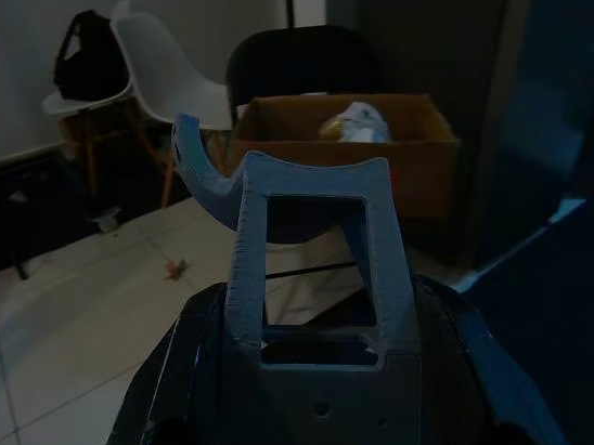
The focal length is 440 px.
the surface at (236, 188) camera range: 107mm
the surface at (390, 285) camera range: 93mm
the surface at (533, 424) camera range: 63mm
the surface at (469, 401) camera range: 68mm
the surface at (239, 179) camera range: 107mm
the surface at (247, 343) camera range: 86mm
